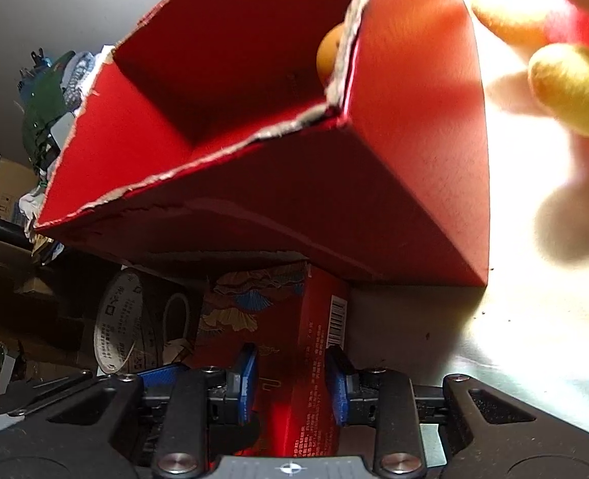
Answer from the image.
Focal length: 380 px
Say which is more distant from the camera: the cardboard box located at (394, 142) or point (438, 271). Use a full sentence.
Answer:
Checking the cardboard box located at (394, 142) against point (438, 271), the farther from the camera turns out to be point (438, 271).
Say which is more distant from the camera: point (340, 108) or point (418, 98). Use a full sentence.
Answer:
Checking point (340, 108) against point (418, 98), the farther from the camera turns out to be point (418, 98).
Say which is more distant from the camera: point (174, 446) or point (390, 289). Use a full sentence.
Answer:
Checking point (174, 446) against point (390, 289), the farther from the camera turns out to be point (390, 289).
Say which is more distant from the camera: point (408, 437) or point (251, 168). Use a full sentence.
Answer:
Checking point (408, 437) against point (251, 168), the farther from the camera turns out to be point (251, 168).
